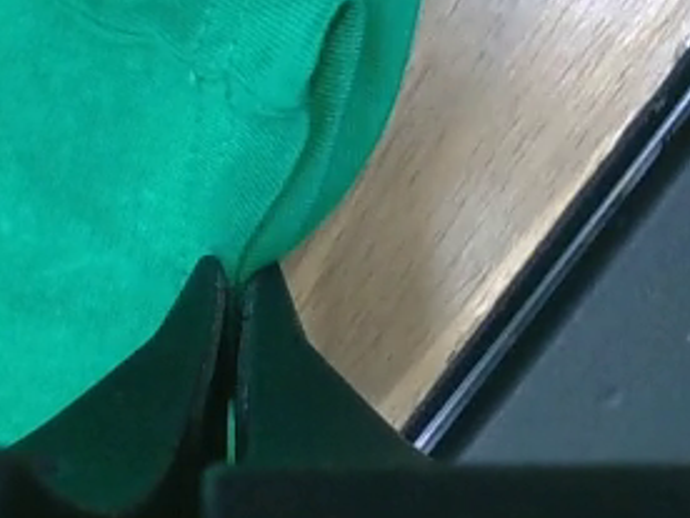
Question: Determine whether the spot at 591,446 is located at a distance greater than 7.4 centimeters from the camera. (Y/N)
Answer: Y

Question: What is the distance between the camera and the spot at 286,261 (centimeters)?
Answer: 16.7 centimeters

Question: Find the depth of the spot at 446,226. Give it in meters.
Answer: 0.166 meters

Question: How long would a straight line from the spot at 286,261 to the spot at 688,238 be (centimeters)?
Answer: 6.7 centimeters

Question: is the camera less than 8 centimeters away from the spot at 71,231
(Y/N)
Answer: N

